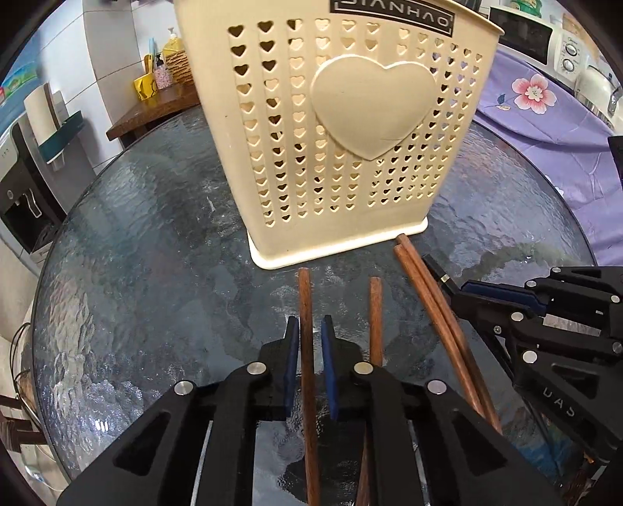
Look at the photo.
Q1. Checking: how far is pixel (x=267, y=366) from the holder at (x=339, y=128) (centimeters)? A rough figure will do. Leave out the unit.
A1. 10

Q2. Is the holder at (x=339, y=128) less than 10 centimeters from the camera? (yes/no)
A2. yes

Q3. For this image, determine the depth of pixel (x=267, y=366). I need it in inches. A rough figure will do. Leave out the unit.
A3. 3

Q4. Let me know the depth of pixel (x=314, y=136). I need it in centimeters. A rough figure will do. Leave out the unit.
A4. 9

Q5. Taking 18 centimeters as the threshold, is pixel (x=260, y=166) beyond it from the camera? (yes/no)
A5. no

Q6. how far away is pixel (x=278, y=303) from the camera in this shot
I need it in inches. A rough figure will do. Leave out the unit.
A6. 6

